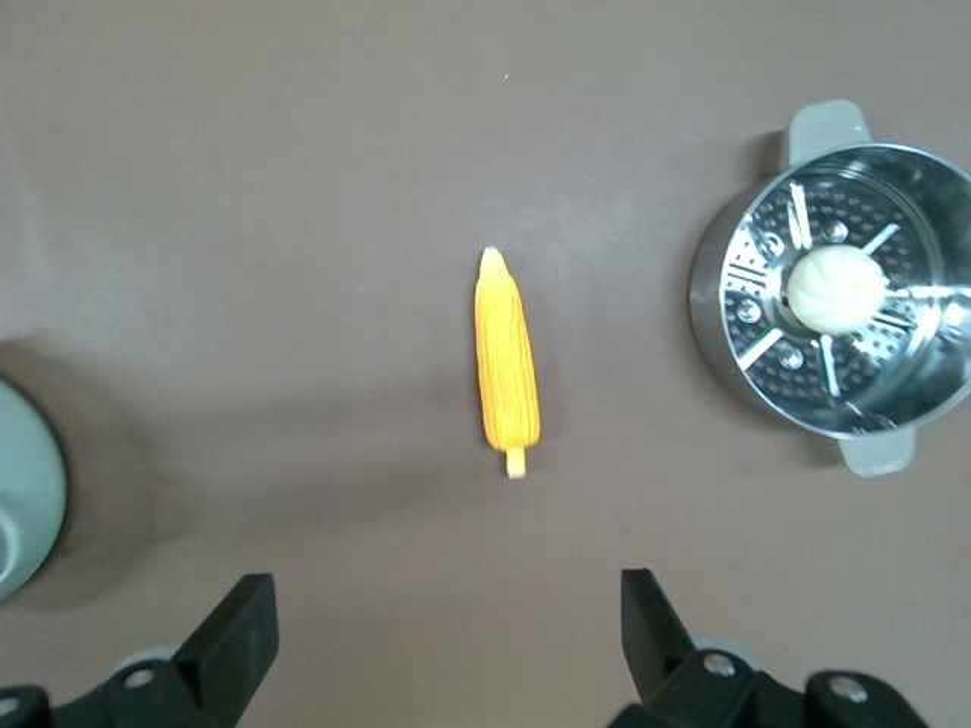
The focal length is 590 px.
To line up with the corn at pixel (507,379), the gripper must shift right.
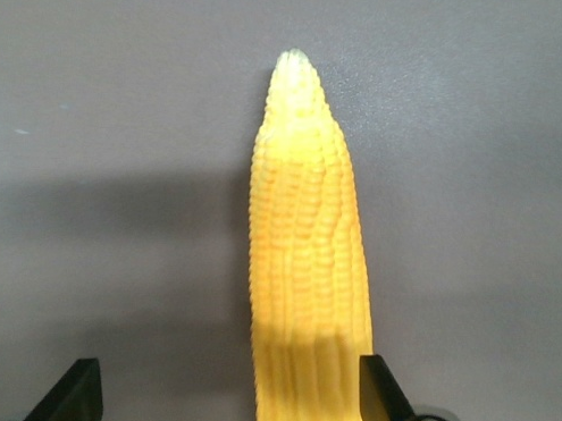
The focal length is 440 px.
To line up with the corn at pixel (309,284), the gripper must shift right.
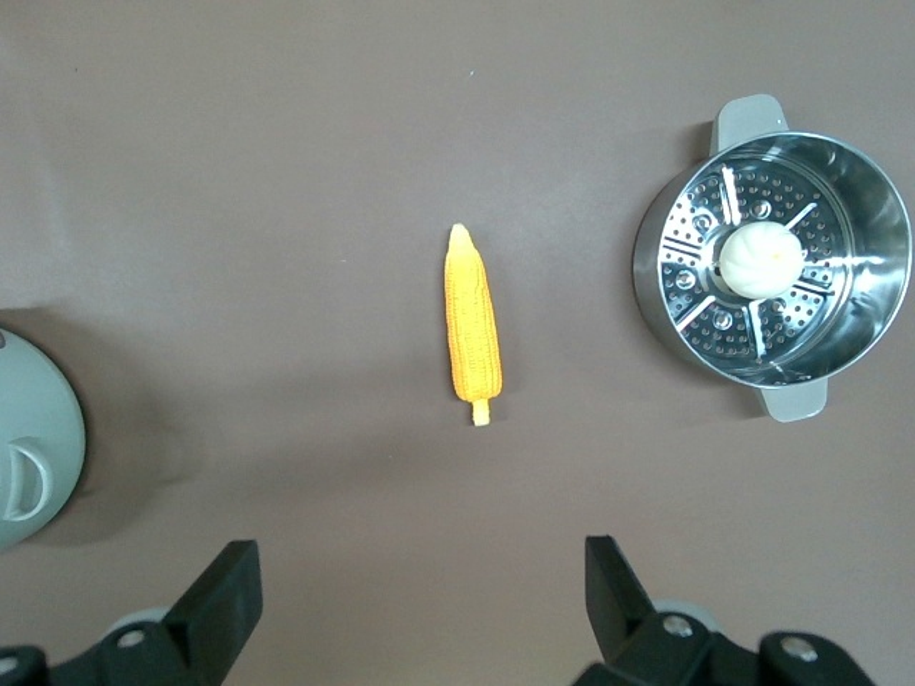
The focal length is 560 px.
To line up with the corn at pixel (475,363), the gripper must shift right.
